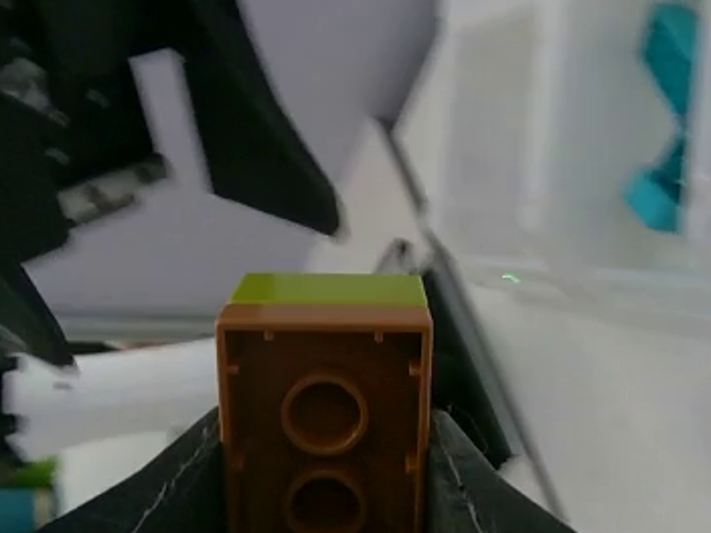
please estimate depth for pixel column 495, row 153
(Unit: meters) Pixel column 495, row 153 sits about 0.559 meters away.
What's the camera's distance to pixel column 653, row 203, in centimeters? Looks like 41.7 centimeters.
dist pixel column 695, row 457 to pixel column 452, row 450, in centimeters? About 35.9 centimeters, straight-line.
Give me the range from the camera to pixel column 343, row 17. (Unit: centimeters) Around 73.7 centimeters.
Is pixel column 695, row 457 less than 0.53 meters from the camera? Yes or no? yes
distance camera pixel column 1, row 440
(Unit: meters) Roughly 0.520 meters.
